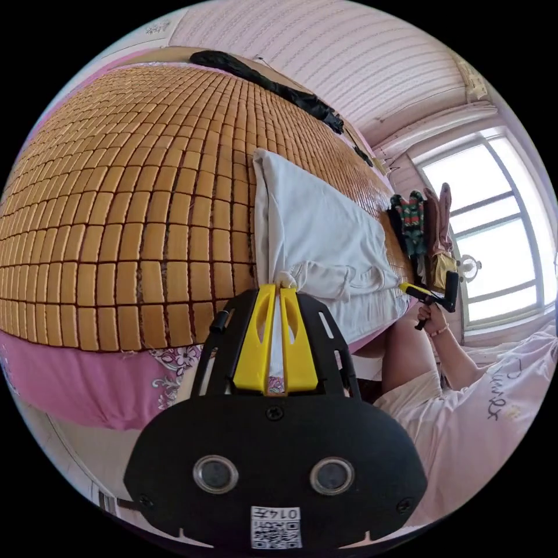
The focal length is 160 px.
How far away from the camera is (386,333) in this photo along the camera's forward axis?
1.995 feet

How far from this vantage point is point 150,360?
0.415ft

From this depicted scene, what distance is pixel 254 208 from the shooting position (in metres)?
0.225

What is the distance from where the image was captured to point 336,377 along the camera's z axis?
0.202ft

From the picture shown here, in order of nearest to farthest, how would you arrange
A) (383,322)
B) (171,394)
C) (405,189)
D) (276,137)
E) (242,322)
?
(242,322), (171,394), (276,137), (383,322), (405,189)

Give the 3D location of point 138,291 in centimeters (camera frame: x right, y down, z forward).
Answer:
(-14.5, 0.7, 12.9)

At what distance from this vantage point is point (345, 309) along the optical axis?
0.318 m

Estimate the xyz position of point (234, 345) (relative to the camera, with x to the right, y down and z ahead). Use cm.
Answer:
(-2.2, 2.9, 7.4)

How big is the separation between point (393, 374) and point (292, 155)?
2.406 ft

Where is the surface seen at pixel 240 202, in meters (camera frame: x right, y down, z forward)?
(-0.059, -0.122, 0.222)

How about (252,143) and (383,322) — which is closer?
(252,143)

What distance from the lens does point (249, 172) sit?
243mm

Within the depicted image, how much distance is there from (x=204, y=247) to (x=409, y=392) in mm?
621

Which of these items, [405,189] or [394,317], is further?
[405,189]

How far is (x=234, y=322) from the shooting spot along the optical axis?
8.6 cm

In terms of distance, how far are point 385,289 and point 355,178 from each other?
51.0 cm

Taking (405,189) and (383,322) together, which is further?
(405,189)

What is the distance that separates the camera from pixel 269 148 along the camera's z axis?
0.294 m

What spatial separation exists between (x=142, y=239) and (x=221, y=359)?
0.541 feet

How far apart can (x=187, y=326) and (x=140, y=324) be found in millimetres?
51

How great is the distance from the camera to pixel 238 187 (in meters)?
0.223

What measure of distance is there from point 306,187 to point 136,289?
0.325 meters

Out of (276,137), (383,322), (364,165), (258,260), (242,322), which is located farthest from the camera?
(364,165)
